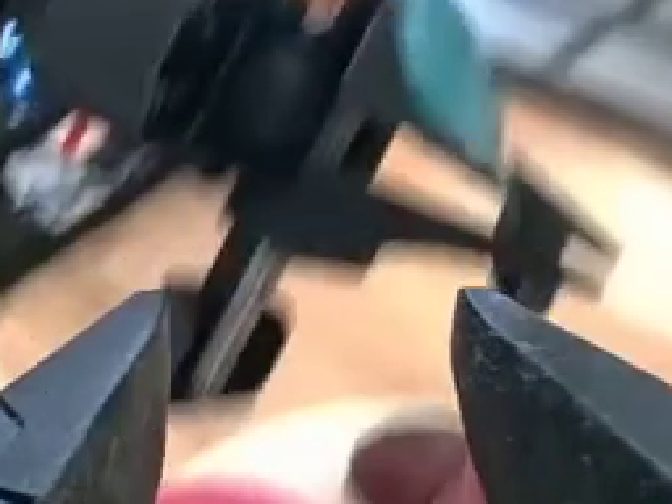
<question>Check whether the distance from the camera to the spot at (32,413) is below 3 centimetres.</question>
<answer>no</answer>
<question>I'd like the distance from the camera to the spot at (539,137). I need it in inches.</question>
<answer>Measured from the camera, the spot at (539,137) is 24.8 inches away.</answer>
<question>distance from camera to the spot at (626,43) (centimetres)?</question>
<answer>From the viewpoint of this photo, the spot at (626,43) is 215.4 centimetres away.</answer>
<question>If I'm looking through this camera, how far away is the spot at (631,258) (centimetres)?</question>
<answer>The spot at (631,258) is at a depth of 53.7 centimetres.</answer>
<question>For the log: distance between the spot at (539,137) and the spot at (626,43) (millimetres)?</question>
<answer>The spot at (626,43) lies at a distance from the spot at (539,137) of about 1684 millimetres.</answer>
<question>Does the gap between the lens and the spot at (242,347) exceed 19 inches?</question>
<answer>no</answer>
